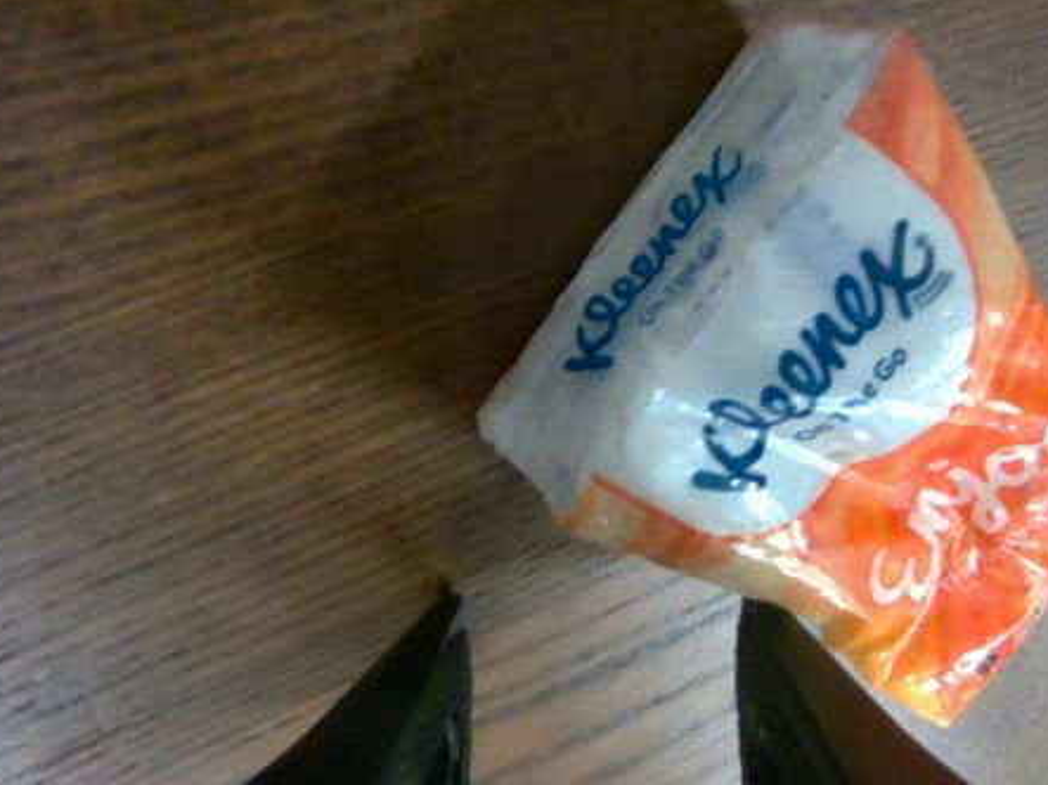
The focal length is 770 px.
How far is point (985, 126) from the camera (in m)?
0.10
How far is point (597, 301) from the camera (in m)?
0.08
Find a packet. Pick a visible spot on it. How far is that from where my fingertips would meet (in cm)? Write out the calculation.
Where the fingertips would meet: pixel (602, 632), depth ≈ 9.5 cm
Packet: pixel (805, 410), depth ≈ 6.9 cm
Forward = object depth - fingertip depth = 6.9 - 9.5 = -2.6 cm
Right of the fingertips ≈ 1.9 cm
Down from the fingertips ≈ -2.9 cm
Distance = √(forward² + right² + down²) = √((-2.6)² + 1.9² + (-2.9)²) = 4.3 cm
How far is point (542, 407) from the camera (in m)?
0.08
